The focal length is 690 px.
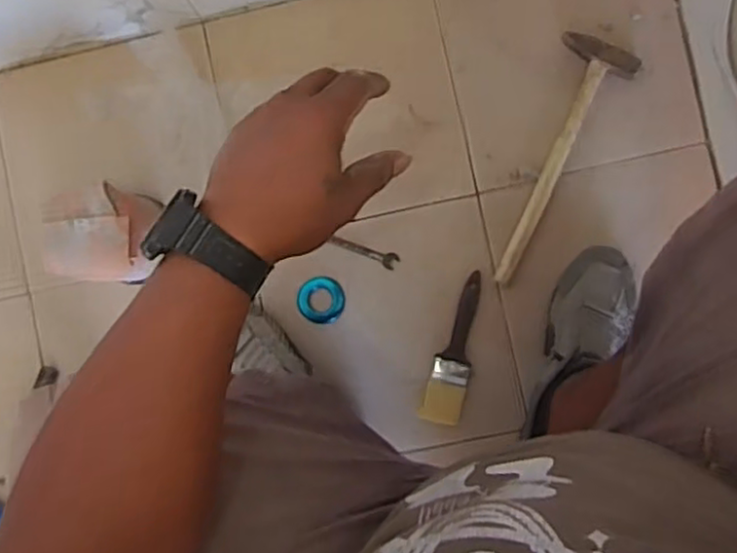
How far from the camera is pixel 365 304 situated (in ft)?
2.898

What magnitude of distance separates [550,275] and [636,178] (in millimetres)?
163

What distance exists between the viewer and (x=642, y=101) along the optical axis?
851 millimetres

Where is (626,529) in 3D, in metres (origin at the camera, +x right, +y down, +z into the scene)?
(0.129, 0.127, 0.344)

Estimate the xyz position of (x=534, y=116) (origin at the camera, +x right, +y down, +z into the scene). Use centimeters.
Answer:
(21.8, -21.0, 90.2)

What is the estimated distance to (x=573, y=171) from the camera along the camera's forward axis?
862mm

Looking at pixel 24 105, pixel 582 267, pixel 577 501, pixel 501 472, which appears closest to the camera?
pixel 577 501

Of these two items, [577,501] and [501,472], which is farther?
[501,472]

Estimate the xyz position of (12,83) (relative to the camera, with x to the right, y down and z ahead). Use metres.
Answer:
(-0.480, -0.260, 0.925)

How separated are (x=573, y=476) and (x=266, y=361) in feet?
1.625

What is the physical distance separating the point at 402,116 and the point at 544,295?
299 mm

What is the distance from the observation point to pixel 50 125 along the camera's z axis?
2.997 ft

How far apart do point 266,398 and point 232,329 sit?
0.137 metres

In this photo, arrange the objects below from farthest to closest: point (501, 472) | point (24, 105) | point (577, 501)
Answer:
1. point (24, 105)
2. point (501, 472)
3. point (577, 501)

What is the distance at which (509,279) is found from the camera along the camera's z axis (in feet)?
2.824

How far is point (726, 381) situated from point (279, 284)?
0.540 metres

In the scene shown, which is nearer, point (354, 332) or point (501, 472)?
point (501, 472)

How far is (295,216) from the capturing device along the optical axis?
15.31 inches

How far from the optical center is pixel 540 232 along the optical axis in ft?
2.832

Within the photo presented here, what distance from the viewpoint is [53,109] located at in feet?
2.991

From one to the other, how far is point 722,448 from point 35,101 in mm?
888

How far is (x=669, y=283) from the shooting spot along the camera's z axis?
0.546m
